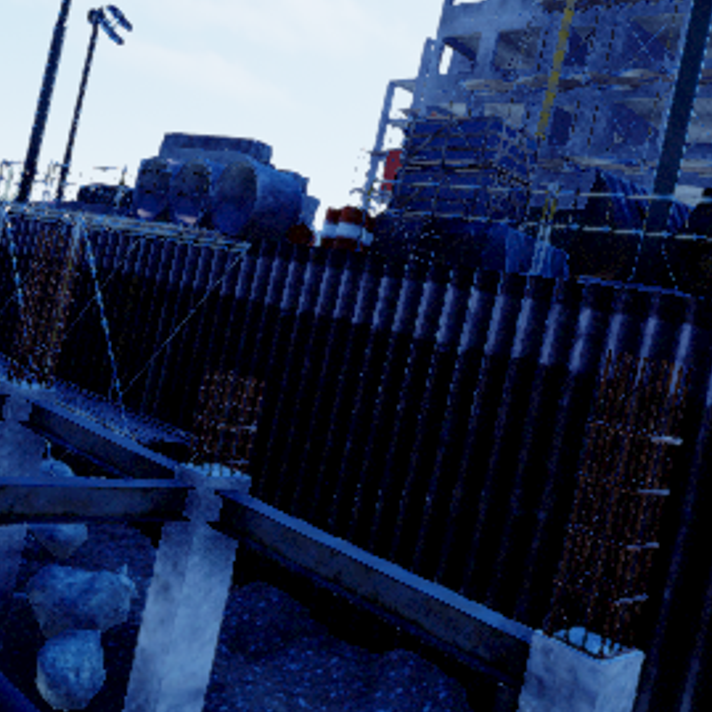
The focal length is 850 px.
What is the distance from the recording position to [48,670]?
39.0 ft

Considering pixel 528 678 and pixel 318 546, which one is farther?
pixel 318 546

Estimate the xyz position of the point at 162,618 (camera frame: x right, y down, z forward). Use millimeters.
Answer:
(-2054, 2874, 9678)

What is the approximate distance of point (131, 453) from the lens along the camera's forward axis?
11.1m

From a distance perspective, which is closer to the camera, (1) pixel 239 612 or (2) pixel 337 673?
(2) pixel 337 673

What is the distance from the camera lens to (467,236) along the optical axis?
47.2 feet

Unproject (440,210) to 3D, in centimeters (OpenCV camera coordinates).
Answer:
(155, -256, 1475)

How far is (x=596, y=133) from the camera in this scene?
39.2 metres

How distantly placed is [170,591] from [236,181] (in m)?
11.6

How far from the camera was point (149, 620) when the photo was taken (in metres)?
9.86

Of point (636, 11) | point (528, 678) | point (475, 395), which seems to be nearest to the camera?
point (528, 678)

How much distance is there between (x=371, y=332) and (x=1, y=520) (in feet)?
23.6

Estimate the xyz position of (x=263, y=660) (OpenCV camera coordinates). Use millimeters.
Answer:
(-1354, 4723, 13499)

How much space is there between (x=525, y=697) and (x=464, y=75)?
43866mm

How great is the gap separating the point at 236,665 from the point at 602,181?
1087 centimetres

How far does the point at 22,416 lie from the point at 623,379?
993cm

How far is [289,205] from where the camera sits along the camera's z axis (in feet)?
60.9

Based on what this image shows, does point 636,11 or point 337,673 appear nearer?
point 337,673

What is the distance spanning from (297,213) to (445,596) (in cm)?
1277

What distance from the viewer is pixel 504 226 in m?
14.0

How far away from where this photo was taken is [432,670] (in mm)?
12266

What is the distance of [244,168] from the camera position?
18.9 metres

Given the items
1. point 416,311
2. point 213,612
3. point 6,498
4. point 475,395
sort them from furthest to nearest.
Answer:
point 416,311 → point 475,395 → point 213,612 → point 6,498
